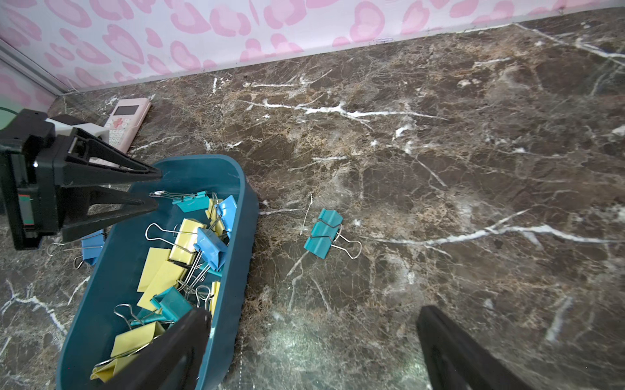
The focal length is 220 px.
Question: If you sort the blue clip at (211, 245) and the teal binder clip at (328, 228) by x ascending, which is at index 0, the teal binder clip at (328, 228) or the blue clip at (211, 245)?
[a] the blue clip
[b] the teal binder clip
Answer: [a] the blue clip

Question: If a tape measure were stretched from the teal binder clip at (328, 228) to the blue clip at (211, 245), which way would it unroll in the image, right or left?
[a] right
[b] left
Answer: [b] left

